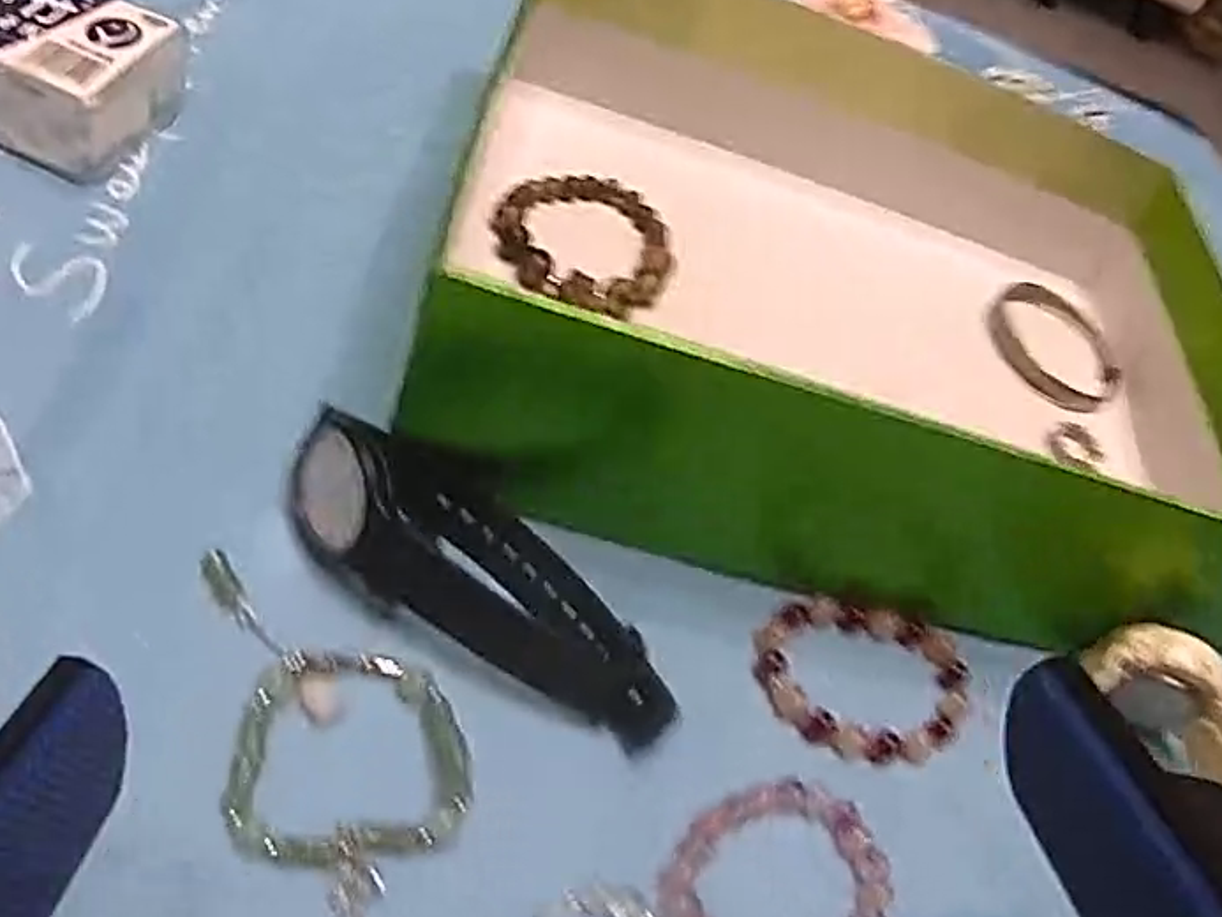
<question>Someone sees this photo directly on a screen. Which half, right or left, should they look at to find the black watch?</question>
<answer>Left</answer>
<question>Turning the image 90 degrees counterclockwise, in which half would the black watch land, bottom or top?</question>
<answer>Bottom</answer>
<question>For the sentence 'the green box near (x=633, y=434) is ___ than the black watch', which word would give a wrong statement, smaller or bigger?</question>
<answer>Smaller</answer>
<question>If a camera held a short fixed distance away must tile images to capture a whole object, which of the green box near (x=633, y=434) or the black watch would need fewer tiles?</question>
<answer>The black watch</answer>
